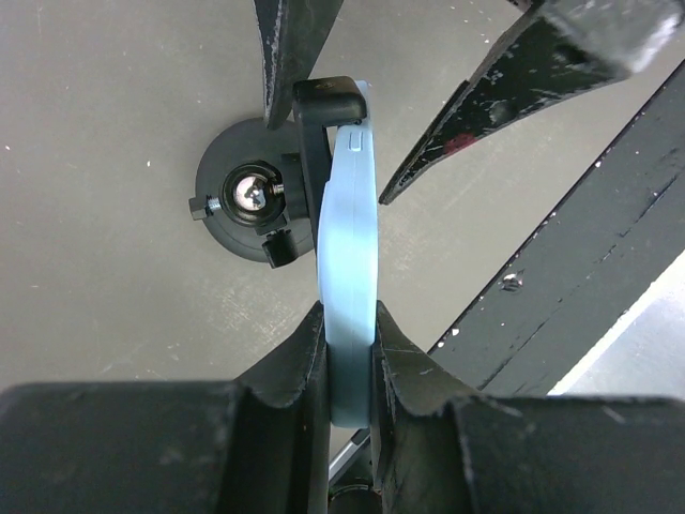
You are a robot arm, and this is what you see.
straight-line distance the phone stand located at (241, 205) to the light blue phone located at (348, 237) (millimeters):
83
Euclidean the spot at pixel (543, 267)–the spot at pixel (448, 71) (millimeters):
183
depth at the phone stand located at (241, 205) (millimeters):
163
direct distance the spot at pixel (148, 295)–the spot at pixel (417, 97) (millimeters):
276
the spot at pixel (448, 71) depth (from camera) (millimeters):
325
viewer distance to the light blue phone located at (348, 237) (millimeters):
93
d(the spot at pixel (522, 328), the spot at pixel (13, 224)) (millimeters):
439
